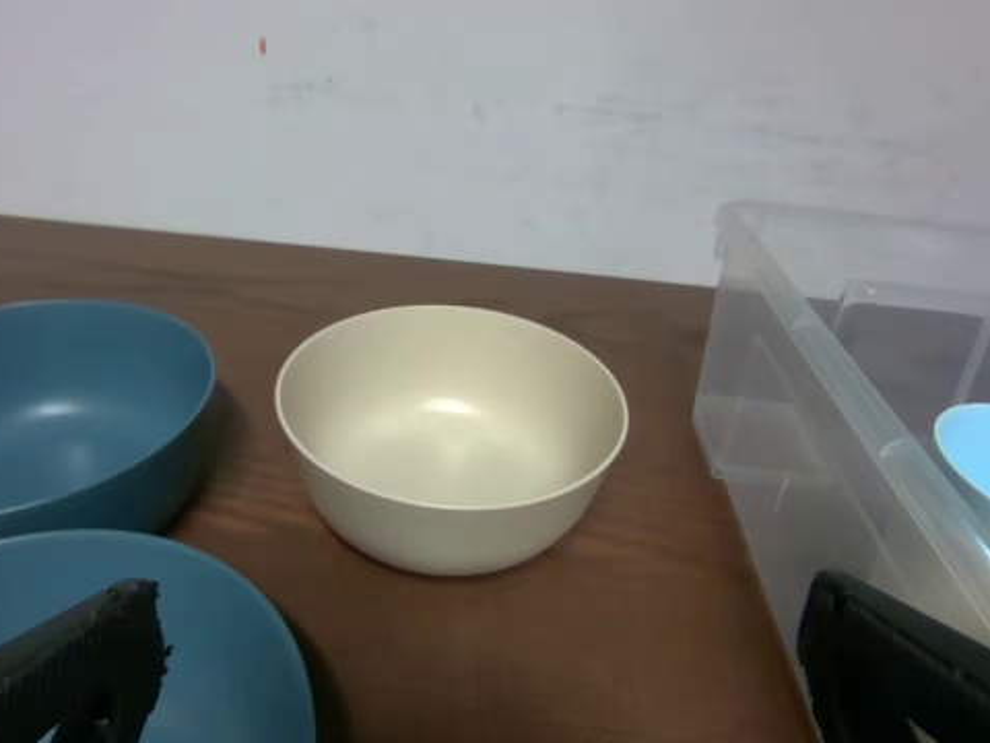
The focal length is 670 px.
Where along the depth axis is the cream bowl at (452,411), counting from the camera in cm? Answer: 39.0 cm
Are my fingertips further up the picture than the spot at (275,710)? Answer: yes
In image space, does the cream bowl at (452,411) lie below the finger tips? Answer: no
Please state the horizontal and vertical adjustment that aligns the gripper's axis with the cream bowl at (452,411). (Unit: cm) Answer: left 0.9 cm, down 12.0 cm
